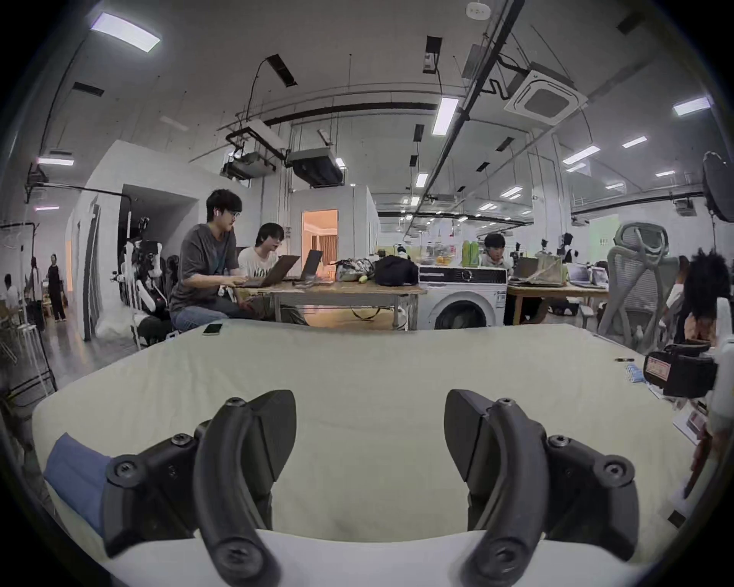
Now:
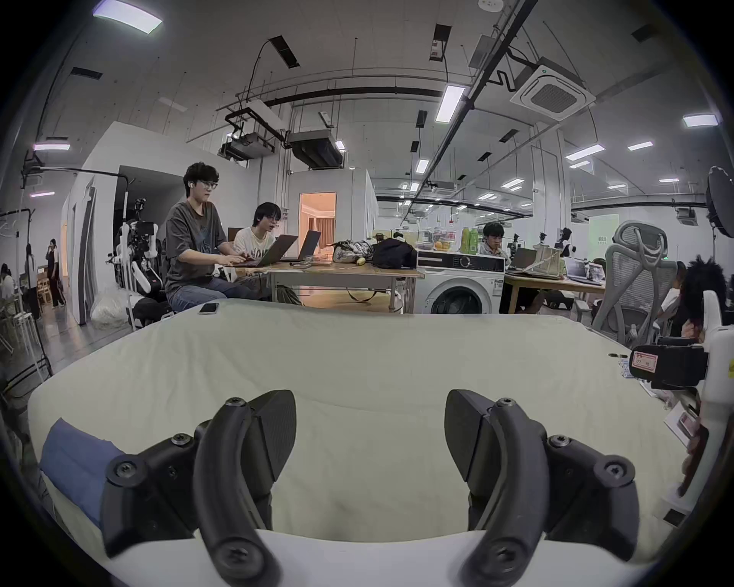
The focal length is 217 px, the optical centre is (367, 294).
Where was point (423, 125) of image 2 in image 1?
[421, 139]
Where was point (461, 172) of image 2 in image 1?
[461, 183]
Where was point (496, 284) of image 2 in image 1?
[499, 295]
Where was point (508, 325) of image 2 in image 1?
[511, 334]
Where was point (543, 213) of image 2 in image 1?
[543, 219]
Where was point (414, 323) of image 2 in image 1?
[417, 337]
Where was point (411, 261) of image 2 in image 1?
[413, 277]
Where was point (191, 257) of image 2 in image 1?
[198, 280]
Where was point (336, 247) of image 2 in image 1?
[338, 265]
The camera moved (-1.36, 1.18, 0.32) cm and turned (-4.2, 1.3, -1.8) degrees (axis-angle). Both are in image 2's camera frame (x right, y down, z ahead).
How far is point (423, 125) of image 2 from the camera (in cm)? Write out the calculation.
Same point in image 1: (421, 139)
Lens distortion: too large to triangulate
Depth ≈ 547.4 cm
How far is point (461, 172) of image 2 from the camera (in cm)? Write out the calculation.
Same point in image 1: (461, 183)
Lens distortion: too large to triangulate
Depth ≈ 694.6 cm
